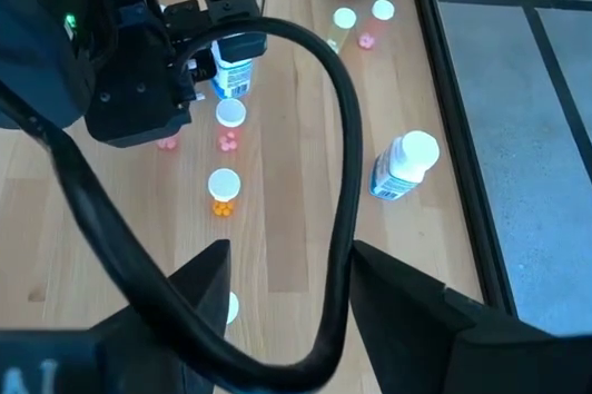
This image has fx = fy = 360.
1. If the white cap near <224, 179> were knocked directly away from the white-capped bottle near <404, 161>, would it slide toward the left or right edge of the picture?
Left.
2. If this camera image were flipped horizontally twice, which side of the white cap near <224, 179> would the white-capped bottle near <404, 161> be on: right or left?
Right.
